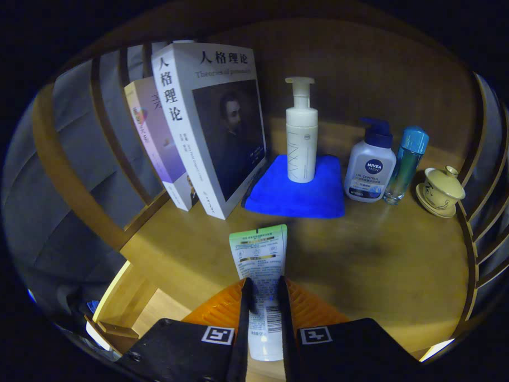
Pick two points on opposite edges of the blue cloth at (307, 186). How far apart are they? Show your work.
Actual size ≈ 12.8 cm
Edges: (254, 186), (342, 187)
Size in the image = sqrt((342 - 254)^2 + (187 - 186)^2) = 88 px
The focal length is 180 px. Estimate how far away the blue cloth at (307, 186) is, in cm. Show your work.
Distance from the camera = focal length * actual size / size in the image = 180 * 12.8 / 88 = 26.2 cm
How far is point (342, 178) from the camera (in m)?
0.288
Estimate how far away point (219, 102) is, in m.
0.167
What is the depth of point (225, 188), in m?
0.234
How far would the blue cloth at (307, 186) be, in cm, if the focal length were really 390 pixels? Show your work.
Distance from the camera = focal length * actual size / size in the image = 390 * 12.8 / 88 = 56.7 cm
